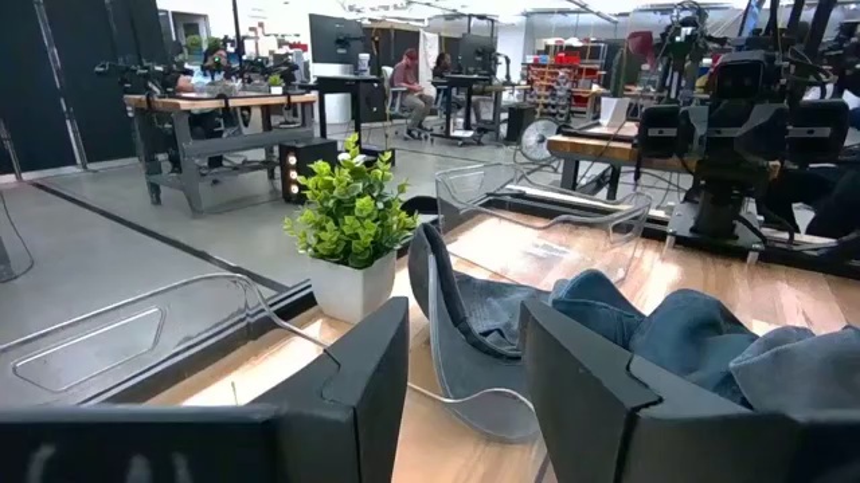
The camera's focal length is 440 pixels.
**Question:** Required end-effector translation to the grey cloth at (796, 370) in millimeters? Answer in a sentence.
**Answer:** The arm brings its fingertips to the grey cloth at (796, 370) by translating the gripper 188 mm to the right, 89 mm down and 102 mm forward.

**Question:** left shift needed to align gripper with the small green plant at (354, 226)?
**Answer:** yes

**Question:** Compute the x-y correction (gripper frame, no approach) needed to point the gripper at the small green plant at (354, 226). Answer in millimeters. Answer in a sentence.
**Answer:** The alignment correction needed for the small green plant at (354, 226) in the gripper's frame is 82 mm to the left and 62 mm down.

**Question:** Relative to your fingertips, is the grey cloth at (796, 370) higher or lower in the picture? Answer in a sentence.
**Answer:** The grey cloth at (796, 370) is lower in the picture.

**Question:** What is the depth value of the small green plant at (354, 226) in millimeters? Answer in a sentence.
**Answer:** Seen from the camera, the small green plant at (354, 226) lies at a depth of 390 mm.

